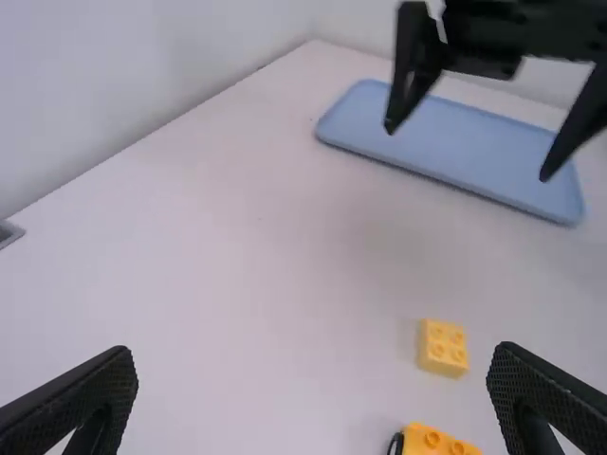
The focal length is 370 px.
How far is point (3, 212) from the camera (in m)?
0.36
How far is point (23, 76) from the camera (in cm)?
34.0
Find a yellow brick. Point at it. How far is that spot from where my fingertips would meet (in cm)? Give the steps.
Where the fingertips would meet: pixel (313, 365), depth ≈ 9.5 cm
Yellow brick: pixel (441, 343), depth ≈ 29.3 cm
Forward = object depth - fingertip depth = 29.3 - 9.5 = 19.8 cm
Right of the fingertips ≈ 10.3 cm
Down from the fingertips ≈ 5.5 cm
Total distance = sqrt(forward^2 + right^2 + down^2) = sqrt(19.8^2 + 10.3^2 + 5.5^2) = 23.0 cm
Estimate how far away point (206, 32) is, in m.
0.55
